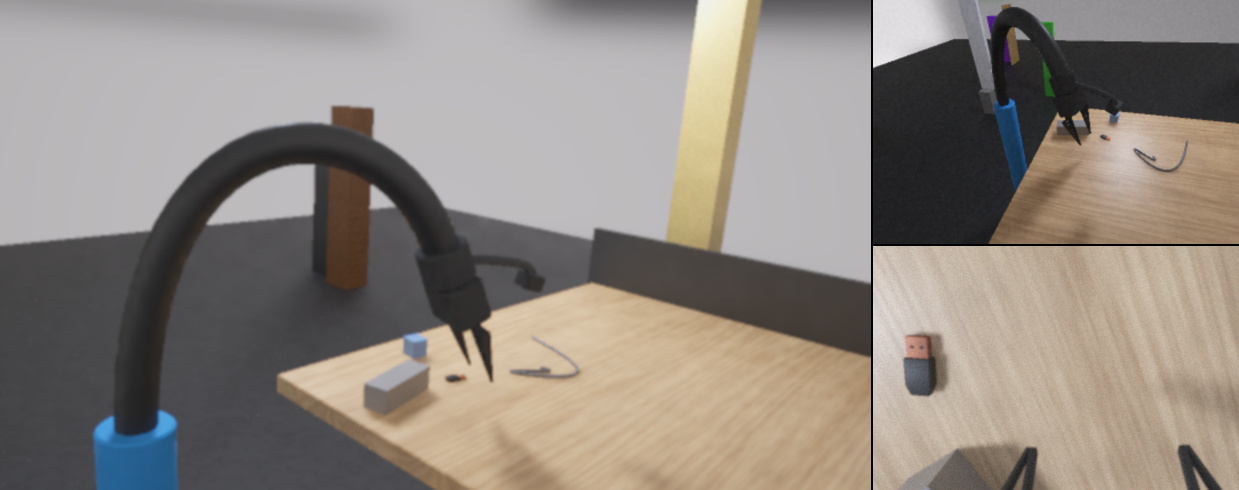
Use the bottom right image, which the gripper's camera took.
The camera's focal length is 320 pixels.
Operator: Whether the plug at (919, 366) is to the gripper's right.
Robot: No.
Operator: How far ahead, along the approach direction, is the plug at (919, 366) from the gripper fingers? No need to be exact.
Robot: Roughly 2 in.
